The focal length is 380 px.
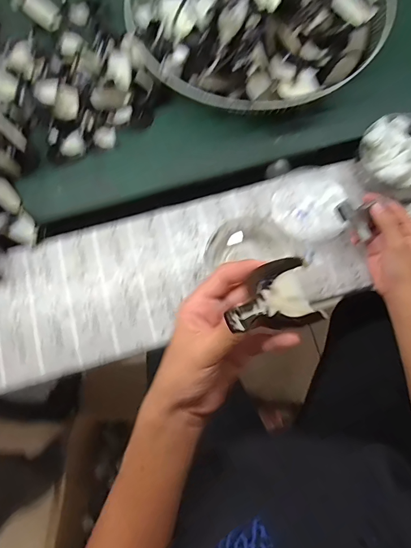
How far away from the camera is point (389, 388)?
0.700 metres

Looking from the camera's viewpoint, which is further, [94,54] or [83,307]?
[94,54]

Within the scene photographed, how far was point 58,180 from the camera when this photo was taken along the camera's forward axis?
0.644 meters

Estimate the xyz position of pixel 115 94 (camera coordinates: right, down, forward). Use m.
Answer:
(-0.154, -0.308, 0.649)

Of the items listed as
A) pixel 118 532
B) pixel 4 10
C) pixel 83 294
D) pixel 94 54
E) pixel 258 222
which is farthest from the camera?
pixel 4 10

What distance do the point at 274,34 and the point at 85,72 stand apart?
1.033 ft

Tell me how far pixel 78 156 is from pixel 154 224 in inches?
7.68

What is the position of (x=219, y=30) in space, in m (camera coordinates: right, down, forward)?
(0.020, -0.354, 0.538)

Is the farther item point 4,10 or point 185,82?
point 4,10

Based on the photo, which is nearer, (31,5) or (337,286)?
(337,286)

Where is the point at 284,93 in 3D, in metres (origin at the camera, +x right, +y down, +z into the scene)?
(0.122, -0.281, 0.576)

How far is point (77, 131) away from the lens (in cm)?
63.7

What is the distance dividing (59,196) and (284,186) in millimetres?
365

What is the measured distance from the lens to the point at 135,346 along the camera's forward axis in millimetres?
555

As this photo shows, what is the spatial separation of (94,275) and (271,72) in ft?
1.334

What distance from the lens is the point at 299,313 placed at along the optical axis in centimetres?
25.8

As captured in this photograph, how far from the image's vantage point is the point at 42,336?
56.6 centimetres

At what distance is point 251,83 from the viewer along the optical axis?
0.554m

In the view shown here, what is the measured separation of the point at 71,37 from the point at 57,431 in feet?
3.822

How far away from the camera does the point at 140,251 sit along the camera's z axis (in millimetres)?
585

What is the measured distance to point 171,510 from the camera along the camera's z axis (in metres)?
0.345

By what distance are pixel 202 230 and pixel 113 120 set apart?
26.1 centimetres

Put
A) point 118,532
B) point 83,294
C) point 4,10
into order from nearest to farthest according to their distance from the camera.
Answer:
point 118,532, point 83,294, point 4,10
